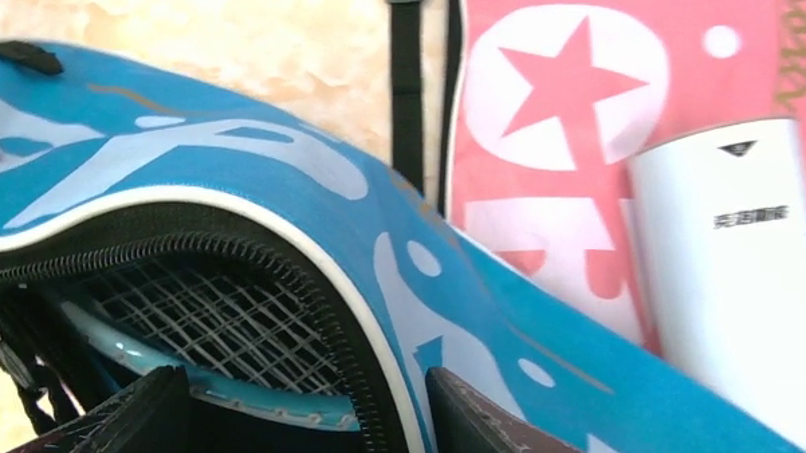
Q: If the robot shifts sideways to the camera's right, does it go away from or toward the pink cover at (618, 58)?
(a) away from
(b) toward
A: (b)
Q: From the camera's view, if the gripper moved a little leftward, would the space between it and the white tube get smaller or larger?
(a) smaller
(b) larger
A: (b)
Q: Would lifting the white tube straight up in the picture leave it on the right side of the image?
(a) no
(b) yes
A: (b)
